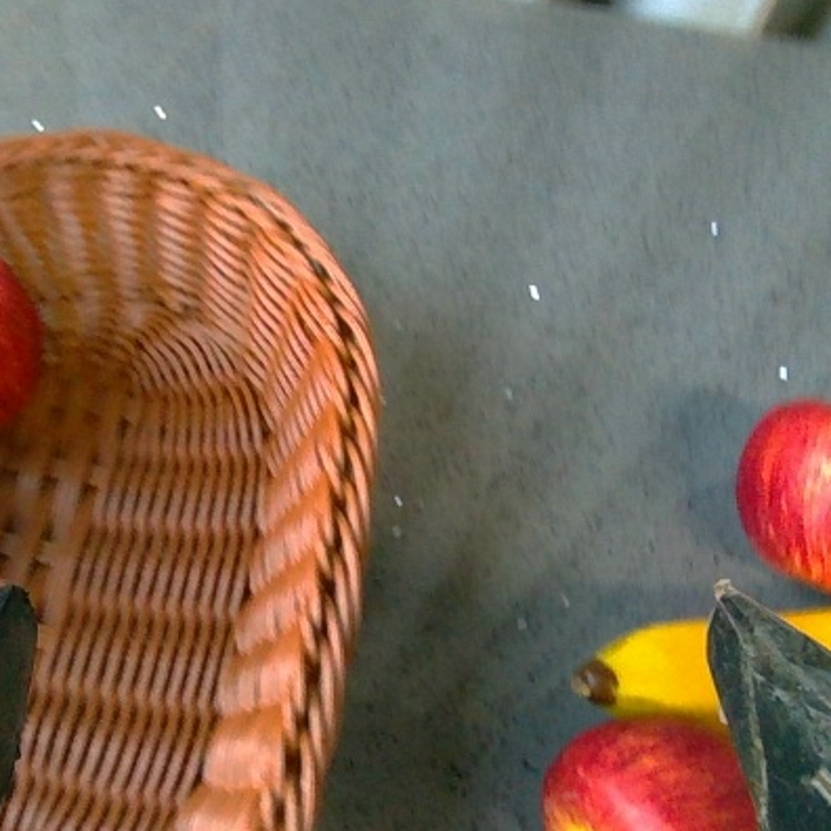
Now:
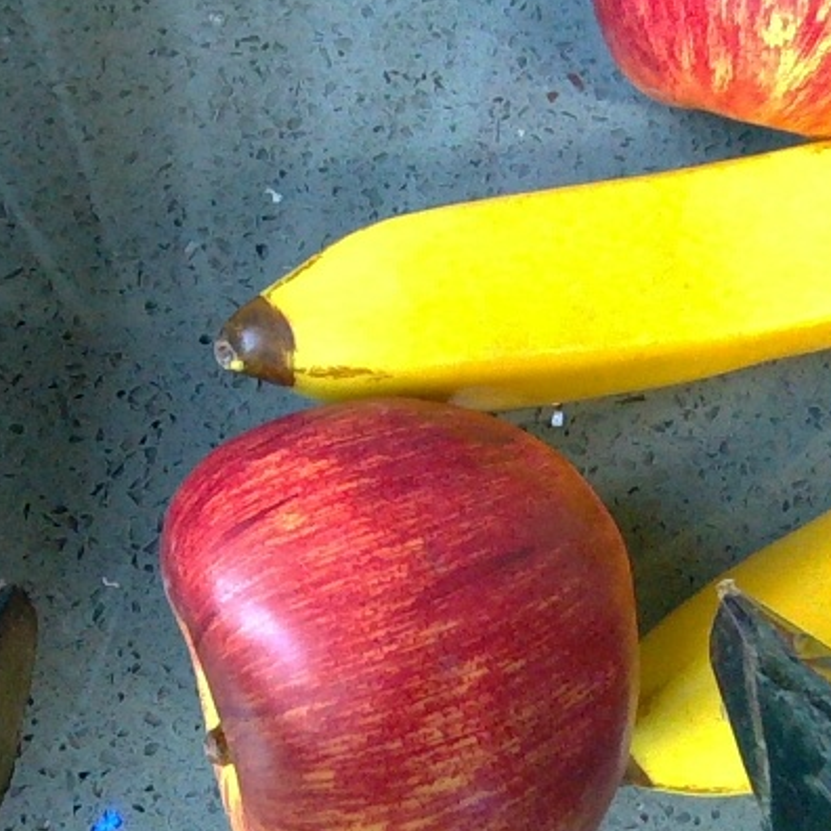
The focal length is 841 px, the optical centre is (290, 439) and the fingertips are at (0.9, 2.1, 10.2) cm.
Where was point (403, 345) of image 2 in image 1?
[670, 688]
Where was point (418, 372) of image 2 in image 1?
[679, 703]
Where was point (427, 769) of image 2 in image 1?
out of view
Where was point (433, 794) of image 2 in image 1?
out of view
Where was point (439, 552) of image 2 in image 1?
[721, 782]
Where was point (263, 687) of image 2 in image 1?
out of view
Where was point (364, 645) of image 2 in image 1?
[693, 819]
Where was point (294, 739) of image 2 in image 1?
out of view
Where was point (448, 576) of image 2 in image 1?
[726, 793]
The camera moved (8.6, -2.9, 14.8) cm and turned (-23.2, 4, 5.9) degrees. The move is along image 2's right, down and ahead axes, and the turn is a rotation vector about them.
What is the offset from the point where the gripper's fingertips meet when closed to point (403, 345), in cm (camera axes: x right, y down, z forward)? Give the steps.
In image 1: (670, 688)
Lens distortion: small
With the camera's turn undone = (670, 688) rotated by (23.2, -4, -5.9) degrees = (597, 303)
Shift in x = 597 - 403 = 194 px
Pixels from centre = 597 - 290 = 307 px
Depth = (focal length · move right - pixels from centre · move ahead) / shift = (841 · 8.6 - 307 · 14.8) / 194 = (7232.6 - 4543.6) / 194 = 2689 / 194 = 13.9 cm
Right of the camera = (x - centre x) · depth / focal length = (403 - 290) · 13.9 / 841 = 1.9 cm
Down from the camera = (y - centre y) · depth / focal length = (345 - 439) · 13.9 / 841 = -1.6 cm
Offset = (right, down, depth) - fingertips = (1.9, -1.6, 13.9) - (0.9, 2.1, 10.2) = (1.0, -3.7, 3.7) cm
Would closing now pinch that exact spot? no
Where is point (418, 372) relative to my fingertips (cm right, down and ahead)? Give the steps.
In image 1: (679, 703)
Lens distortion: small
With the camera's turn undone = (679, 703) rotated by (23.2, -4, -5.9) degrees = (605, 316)
Shift in x = 605 - 418 = 187 px
Pixels from centre = 605 - 290 = 315 px
Depth = (focal length · move right - pixels from centre · move ahead) / shift = (841 · 8.6 - 315 · 14.8) / 187 = (7232.6 - 4662) / 187 = 2570.6 / 187 = 13.7 cm
Right of the camera = (x - centre x) · depth / focal length = (418 - 290) · 13.7 / 841 = 2.1 cm
Down from the camera = (y - centre y) · depth / focal length = (372 - 439) · 13.7 / 841 = -1.1 cm
Offset = (right, down, depth) - fingertips = (2.1, -1.1, 13.7) - (0.9, 2.1, 10.2) = (1.2, -3.2, 3.5) cm
Would closing now pinch that exact spot? no
